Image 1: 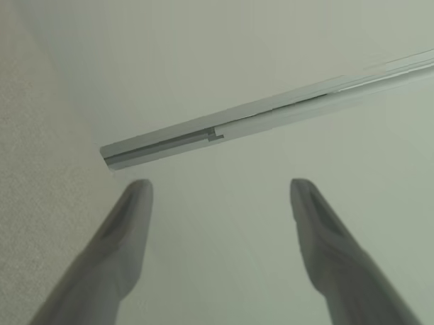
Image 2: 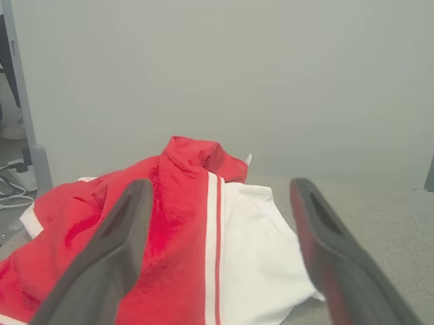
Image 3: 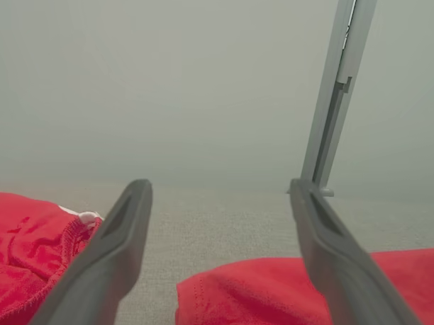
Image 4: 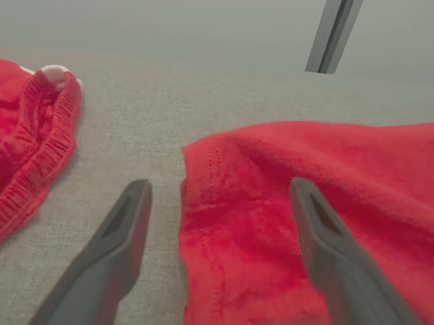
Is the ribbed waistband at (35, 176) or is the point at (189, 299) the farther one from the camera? the ribbed waistband at (35, 176)
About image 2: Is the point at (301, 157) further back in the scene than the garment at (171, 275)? yes
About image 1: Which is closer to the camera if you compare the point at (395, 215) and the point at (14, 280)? the point at (14, 280)
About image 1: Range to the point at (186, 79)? ~504 mm
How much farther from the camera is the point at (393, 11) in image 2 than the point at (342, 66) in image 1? 111 mm
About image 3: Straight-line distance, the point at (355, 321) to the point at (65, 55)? ~704 mm
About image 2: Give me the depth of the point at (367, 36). ~637 mm
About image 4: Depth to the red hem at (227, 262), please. ~166 mm
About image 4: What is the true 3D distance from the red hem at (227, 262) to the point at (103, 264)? ~98 mm
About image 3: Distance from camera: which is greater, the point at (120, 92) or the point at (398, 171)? the point at (398, 171)
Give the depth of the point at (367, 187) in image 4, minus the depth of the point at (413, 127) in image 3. -576 mm
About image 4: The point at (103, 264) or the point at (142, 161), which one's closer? the point at (103, 264)
